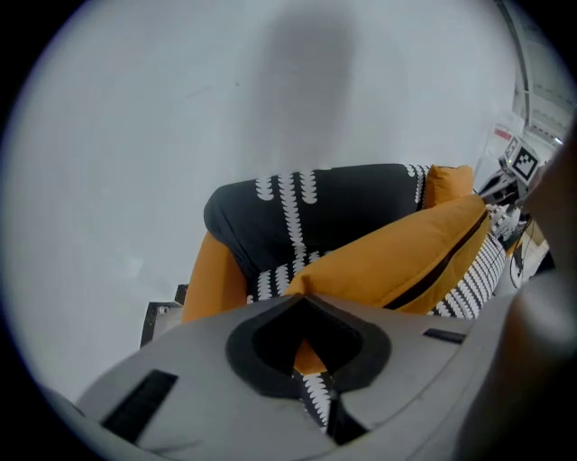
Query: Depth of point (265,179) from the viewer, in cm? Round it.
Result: approx. 39 cm
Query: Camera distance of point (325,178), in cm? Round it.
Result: approx. 41 cm
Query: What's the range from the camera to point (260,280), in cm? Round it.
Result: approx. 46 cm
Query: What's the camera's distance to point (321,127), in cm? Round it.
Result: approx. 34 cm
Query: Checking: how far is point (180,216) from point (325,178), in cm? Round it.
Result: approx. 51 cm
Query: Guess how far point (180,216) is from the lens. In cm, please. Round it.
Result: approx. 40 cm
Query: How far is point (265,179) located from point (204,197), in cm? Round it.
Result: approx. 21 cm
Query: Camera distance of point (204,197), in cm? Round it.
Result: approx. 39 cm
